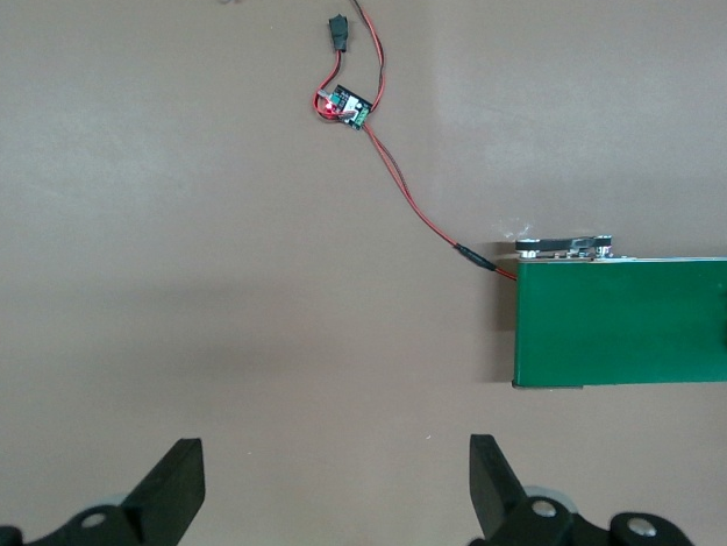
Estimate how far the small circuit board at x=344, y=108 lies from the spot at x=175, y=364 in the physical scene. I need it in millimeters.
403 mm.
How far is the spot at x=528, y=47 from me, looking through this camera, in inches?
21.2 in.
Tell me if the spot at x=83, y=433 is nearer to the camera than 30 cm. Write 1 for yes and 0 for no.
0
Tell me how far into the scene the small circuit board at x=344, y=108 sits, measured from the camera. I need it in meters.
0.544 m.
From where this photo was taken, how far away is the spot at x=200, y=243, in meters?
0.583 m.
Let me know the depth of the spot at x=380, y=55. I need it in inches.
21.3 in.
